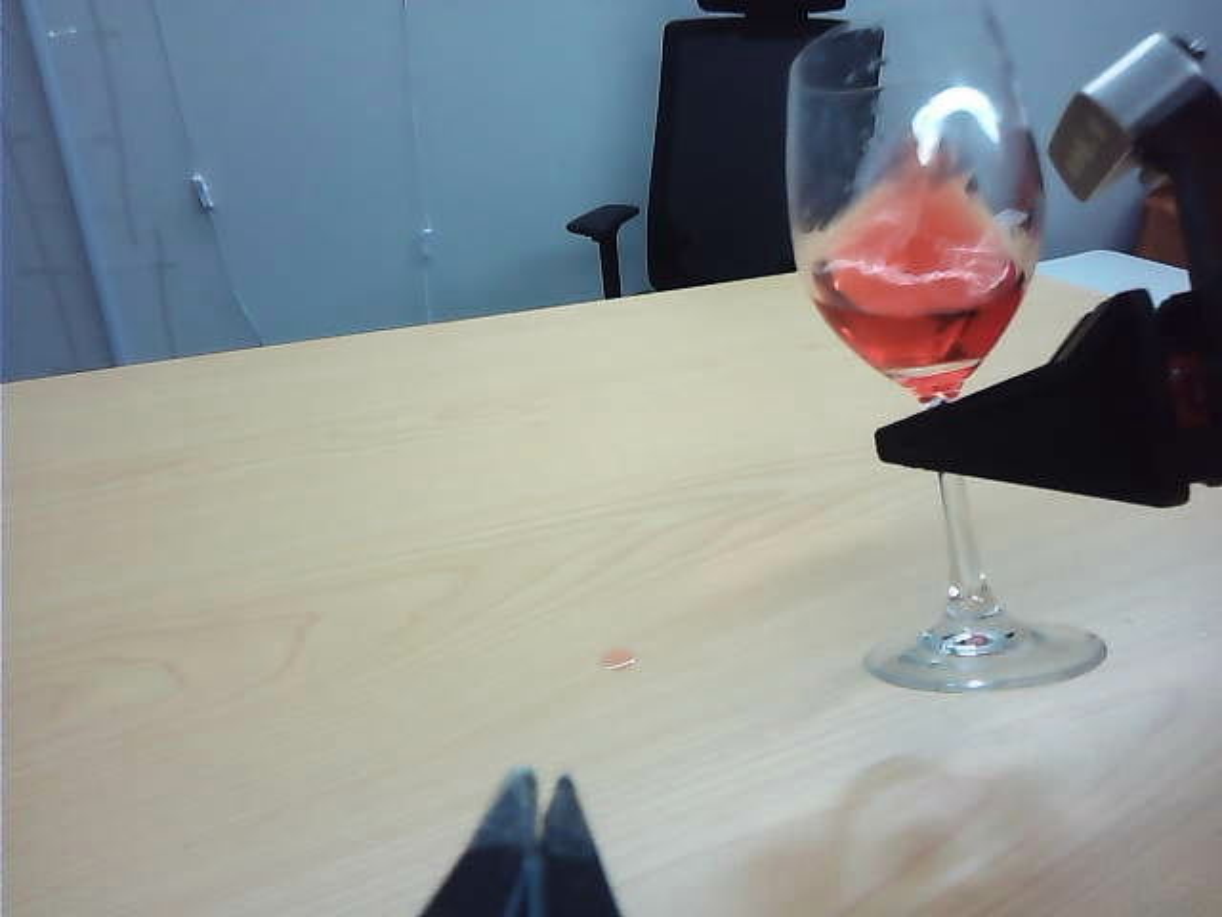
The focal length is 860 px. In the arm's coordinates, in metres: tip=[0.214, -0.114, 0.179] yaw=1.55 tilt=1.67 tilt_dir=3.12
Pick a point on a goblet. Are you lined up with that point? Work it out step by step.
Goblet: pixel (917, 251)
Where the gripper would land if lowered vertically: below the image
Error right in the image ≈ 0.091 m
Error up in the image ≈ 0.183 m
Image right, in the arm's axes = (cos(yaw), sin(yaw)) = (cos(1.55), sin(1.55)) = (0.021, 1.000)
Image up, in the arm's axes = (-sin(yaw), cos(yaw)) = (-1.000, 0.021)
Move = error right × image right + error up × image up = 0.091 × (0.021, 1.000) + 0.183 × (-1.000, 0.021) = (-0.181, 0.095) m
Goal = tip + move = (0.214, -0.114) + (-0.181, 0.095) = (0.033, -0.019) m
Length of the move = √((-0.181)² + 0.095²) = 0.204 m
Lined up (within 0.02 m)? 0.204 ≥ 0.02, so no
